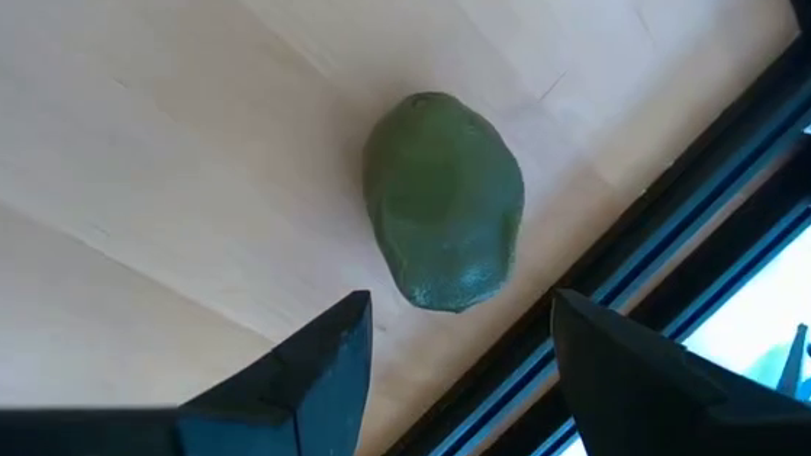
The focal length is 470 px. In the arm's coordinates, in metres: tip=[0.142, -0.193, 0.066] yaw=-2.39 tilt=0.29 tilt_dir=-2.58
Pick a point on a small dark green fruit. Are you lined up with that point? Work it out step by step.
Small dark green fruit: at (444, 199)
Spot straight below the gripper: (405, 258)
Error right in the picture ≈ 0.011 m
Error up in the picture ≈ 0.018 m
Picture right, in the arm's axes = (cos(yaw), sin(yaw)) = (cos(-2.39), sin(-2.39)) = (-0.731, -0.683)
Picture up, in the arm's axes = (-sin(yaw), cos(yaw)) = (0.683, -0.731)
Move = error right × picture right + error up × picture up = 0.011 × (-0.731, -0.683) + 0.018 × (0.683, -0.731) = (0.004, -0.021) m
Goal = tip + move = (0.142, -0.193) + (0.004, -0.021) = (0.146, -0.214) m
Length of the move = √(0.004² + (-0.021)²) = 0.021 m
Lined up (within 0.02 m)? 0.021 ≥ 0.02, so no
